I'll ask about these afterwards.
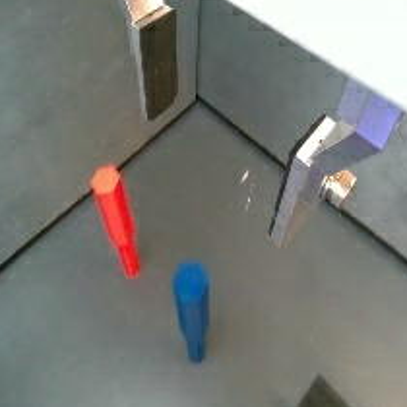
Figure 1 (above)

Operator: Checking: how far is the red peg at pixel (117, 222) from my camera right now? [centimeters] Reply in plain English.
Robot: Seen from the camera, the red peg at pixel (117, 222) lies at a depth of 24.8 centimeters.
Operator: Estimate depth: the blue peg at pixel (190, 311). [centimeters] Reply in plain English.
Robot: Measured from the camera, the blue peg at pixel (190, 311) is 19.3 centimeters away.
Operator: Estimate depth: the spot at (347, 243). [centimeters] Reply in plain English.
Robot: In this image, the depth of the spot at (347, 243) is roughly 32.3 centimeters.
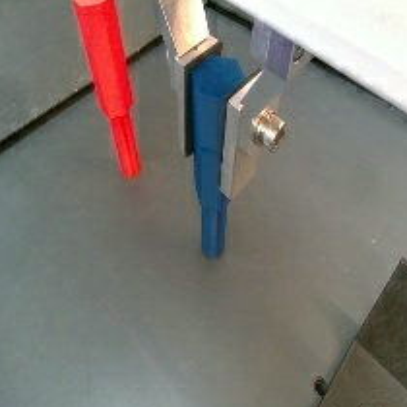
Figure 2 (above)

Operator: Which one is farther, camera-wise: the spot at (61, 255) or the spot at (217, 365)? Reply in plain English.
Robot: Between the spot at (61, 255) and the spot at (217, 365), the more distant from the lens is the spot at (61, 255).
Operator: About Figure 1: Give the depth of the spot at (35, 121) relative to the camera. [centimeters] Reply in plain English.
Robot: The camera sees the spot at (35, 121) at a depth of 32.2 centimeters.
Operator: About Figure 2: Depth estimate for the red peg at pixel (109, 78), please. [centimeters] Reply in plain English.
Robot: The distance from the camera to the red peg at pixel (109, 78) comes out to 18.6 centimeters.
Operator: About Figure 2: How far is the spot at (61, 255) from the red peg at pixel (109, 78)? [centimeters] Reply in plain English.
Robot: In the real scene, the spot at (61, 255) and the red peg at pixel (109, 78) are separated by 9.4 centimeters, point to point.
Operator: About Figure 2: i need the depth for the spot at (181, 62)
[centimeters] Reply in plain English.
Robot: From the look of it, the spot at (181, 62) is 13.2 centimeters from the camera.
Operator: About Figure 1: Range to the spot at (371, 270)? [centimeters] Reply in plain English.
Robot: The z-distance from the camera to the spot at (371, 270) is 30.7 centimeters.
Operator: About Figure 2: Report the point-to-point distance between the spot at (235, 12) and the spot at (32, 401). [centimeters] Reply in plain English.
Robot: A straight line from the spot at (235, 12) to the spot at (32, 401) would be 34.3 centimeters long.
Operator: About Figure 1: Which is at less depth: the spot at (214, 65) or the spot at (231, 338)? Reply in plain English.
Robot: Checking the spot at (214, 65) against the spot at (231, 338), the one with less depth is the spot at (231, 338).
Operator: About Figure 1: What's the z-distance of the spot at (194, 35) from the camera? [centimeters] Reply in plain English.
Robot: The spot at (194, 35) has a depth from the camera of 40.7 centimeters.
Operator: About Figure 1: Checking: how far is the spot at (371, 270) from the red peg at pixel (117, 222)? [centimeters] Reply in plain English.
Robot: As the crow flies, the spot at (371, 270) to the red peg at pixel (117, 222) is 25.0 centimeters.
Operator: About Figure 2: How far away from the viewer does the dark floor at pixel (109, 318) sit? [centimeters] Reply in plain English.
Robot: Looking through the camera, the dark floor at pixel (109, 318) is about 18.0 centimeters away.
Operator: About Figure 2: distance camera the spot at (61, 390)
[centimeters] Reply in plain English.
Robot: The z-distance from the camera to the spot at (61, 390) is 15.9 centimeters.
